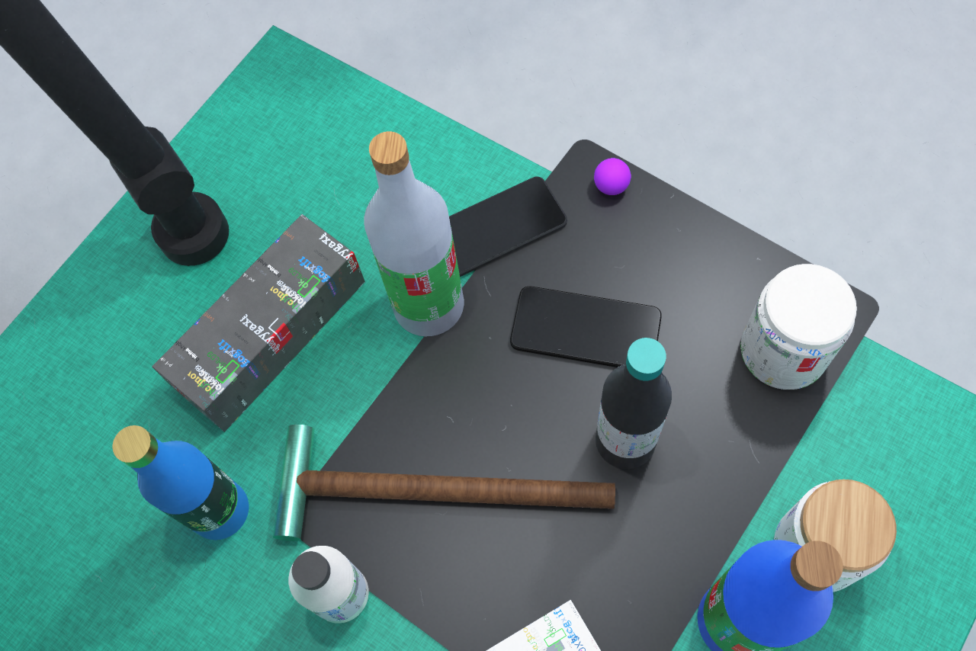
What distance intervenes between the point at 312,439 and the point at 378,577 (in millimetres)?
151

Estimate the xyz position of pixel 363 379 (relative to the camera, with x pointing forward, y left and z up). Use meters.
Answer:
(1.054, 0.129, -0.056)

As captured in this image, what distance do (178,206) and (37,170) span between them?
4.003ft

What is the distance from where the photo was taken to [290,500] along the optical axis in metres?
0.979

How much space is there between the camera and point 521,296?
107.0 centimetres

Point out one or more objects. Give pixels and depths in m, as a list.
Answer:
- phone [580,325]: 1.053 m

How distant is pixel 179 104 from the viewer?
2.108 m

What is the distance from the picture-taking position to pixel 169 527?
100.4cm

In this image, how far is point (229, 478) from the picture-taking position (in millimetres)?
963

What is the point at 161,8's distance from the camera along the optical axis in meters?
2.210

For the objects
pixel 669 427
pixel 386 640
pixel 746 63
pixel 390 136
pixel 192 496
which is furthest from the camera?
pixel 746 63

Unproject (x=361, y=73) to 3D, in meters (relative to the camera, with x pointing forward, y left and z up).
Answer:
(1.205, 0.150, 0.298)

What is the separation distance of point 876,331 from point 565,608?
1126 millimetres

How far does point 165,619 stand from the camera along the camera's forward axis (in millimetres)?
969

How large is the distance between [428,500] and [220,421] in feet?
0.737

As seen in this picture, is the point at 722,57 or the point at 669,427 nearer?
the point at 669,427

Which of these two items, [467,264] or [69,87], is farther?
[467,264]

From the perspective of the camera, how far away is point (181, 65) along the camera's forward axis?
84.50 inches
